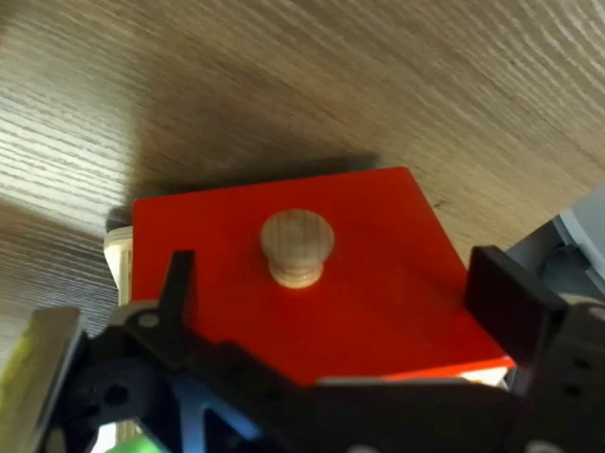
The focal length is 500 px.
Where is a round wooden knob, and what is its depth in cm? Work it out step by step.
Position in the image: (296, 247)
Edge pixels: (297, 208), (297, 288)
Apparent size = 288 - 208 = 80 px
Actual size ≈ 2.7 cm
Distance = focal length × actual size / apparent size = 500 × 2.7 / 80 = 16.9 cm
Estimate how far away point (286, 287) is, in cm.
17.2
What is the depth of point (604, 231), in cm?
58.8
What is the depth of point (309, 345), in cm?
15.5
